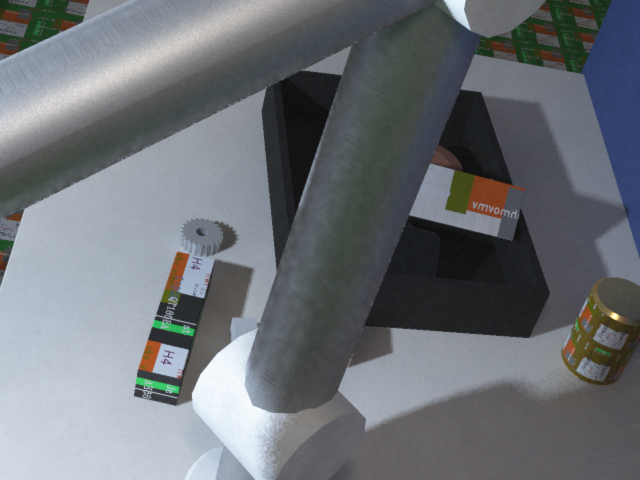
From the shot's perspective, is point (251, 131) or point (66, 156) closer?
point (66, 156)

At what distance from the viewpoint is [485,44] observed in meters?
3.659

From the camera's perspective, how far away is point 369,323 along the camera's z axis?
4.319ft

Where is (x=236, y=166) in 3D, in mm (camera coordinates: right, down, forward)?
(-109, -96, 1489)

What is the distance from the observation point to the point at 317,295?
0.858m

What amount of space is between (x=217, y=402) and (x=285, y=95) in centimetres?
68.8

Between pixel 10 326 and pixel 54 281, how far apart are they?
0.272 feet

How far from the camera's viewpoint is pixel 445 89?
756mm

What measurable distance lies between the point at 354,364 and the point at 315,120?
0.450m

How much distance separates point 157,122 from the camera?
25.30 inches

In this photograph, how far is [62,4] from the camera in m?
3.328

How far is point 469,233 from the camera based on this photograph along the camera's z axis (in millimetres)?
1480

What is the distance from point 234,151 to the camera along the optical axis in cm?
151.2

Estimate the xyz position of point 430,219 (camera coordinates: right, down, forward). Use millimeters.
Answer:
(129, -24, 1337)

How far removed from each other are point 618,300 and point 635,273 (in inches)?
9.33

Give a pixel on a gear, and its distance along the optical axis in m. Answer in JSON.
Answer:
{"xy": [201, 237], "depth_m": 1.348}

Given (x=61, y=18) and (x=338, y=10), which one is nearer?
(x=338, y=10)

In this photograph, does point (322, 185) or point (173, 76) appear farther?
point (322, 185)
